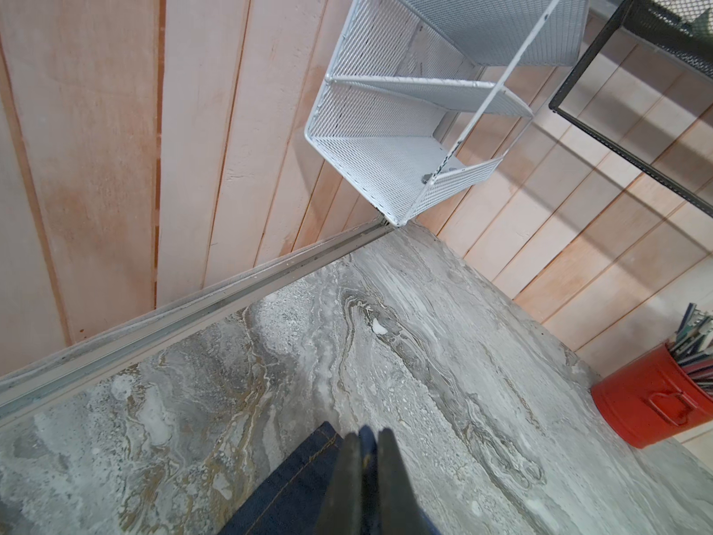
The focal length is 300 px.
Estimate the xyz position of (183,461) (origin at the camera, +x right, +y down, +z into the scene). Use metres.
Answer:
(-0.111, 0.117, 0.193)

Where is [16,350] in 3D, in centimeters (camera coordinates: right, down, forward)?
(-24.0, 5.5, 22.0)

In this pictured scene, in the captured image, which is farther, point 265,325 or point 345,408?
point 265,325

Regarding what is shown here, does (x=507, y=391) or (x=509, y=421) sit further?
(x=507, y=391)

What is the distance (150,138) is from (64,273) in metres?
0.11

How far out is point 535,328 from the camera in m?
0.51

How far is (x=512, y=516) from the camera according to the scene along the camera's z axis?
0.848 feet

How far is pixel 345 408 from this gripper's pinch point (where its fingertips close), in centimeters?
18.3

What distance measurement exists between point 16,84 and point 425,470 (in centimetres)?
34.2

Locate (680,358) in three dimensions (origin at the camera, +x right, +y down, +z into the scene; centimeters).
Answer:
(40.7, 10.7, 35.8)

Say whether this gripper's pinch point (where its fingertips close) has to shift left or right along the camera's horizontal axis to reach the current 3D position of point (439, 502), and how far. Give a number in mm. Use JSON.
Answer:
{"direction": "right", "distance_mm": 66}

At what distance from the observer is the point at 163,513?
173mm

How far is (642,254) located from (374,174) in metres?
0.46

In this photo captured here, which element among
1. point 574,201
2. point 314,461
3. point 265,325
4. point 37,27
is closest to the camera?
point 37,27

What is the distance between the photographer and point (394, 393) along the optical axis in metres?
0.29

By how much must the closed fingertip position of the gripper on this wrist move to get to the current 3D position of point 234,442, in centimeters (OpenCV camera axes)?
(-8.8, 6.2, 11.9)

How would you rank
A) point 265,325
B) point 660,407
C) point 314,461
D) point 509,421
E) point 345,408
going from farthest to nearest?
point 660,407 → point 509,421 → point 265,325 → point 345,408 → point 314,461

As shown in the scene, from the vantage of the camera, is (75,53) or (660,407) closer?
(75,53)

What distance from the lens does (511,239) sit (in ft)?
1.78

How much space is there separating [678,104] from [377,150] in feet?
1.36

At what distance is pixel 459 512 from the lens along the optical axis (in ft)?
0.79

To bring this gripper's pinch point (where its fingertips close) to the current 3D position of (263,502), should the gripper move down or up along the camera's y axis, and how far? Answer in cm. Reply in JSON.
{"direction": "down", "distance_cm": 8.6}

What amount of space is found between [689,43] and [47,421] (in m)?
0.61

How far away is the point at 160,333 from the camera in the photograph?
28.5 centimetres

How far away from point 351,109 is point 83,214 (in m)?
0.23

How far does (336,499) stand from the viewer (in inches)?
2.59

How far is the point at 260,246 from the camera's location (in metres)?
0.38
